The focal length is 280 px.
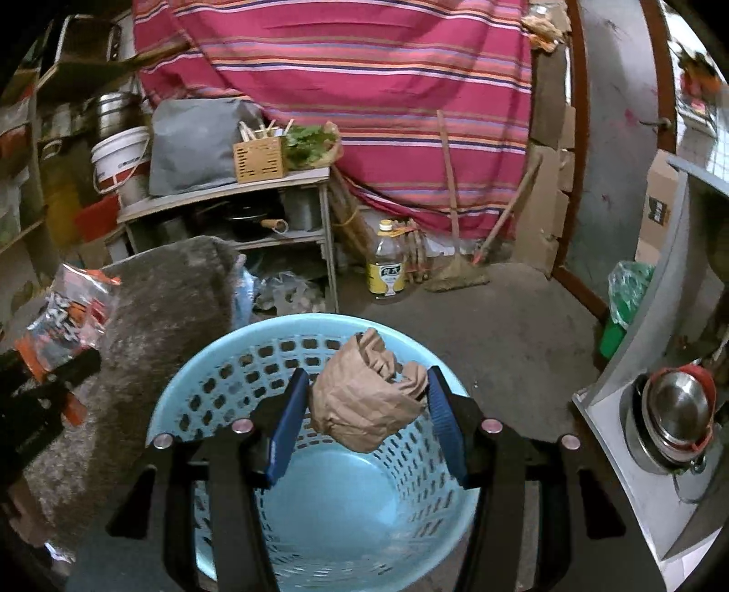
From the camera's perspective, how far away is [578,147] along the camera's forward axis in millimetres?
900

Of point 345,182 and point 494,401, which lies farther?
point 345,182

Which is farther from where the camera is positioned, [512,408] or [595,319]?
[595,319]

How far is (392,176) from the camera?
1.150m

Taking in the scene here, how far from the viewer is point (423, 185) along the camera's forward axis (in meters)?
1.180

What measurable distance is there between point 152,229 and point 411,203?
1.114 meters

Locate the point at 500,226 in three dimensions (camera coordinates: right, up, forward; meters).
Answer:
(0.688, 0.372, 1.283)

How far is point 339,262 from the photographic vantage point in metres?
1.249

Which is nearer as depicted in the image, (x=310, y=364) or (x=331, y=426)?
(x=331, y=426)

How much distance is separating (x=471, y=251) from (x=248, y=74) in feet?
4.430

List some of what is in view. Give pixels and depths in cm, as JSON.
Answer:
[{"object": "crumpled brown paper wad", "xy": [365, 401], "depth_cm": 10.8}, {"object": "pale blue perforated plastic basket", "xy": [205, 364], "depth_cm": 22.3}]

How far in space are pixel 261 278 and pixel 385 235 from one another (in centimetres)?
49.9

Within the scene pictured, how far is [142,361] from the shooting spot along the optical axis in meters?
0.220

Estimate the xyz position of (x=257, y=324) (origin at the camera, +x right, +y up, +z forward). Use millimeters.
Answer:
(-106, -25, 261)

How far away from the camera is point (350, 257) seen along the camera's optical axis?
1220mm

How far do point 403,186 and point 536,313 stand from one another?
82.5 cm

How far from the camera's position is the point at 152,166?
78.4cm

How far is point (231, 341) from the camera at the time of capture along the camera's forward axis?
244mm
